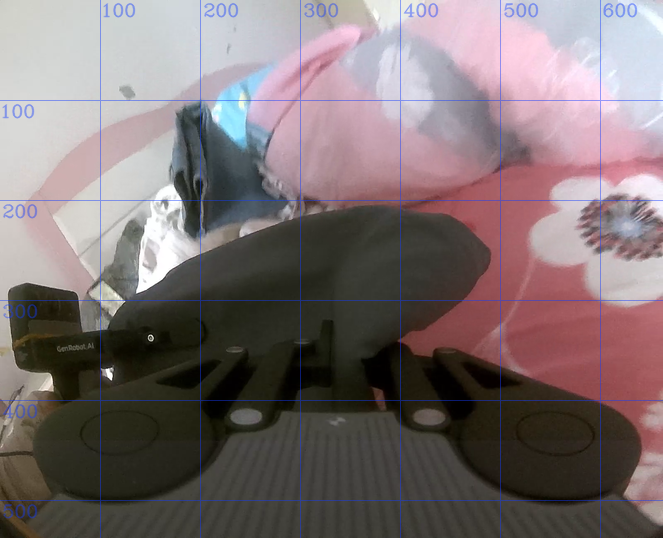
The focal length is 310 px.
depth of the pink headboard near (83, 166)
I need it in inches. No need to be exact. 34
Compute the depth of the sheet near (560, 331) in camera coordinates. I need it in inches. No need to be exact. 8
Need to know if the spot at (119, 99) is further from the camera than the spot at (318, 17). no
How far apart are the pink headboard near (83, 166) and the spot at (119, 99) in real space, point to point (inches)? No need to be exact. 14
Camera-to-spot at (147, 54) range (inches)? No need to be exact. 41
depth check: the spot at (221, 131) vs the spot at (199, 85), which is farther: spot at (199, 85)
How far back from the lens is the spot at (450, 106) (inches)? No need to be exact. 16
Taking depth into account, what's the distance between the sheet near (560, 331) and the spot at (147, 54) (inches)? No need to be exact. 68
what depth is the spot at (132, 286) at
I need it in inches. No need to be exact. 31
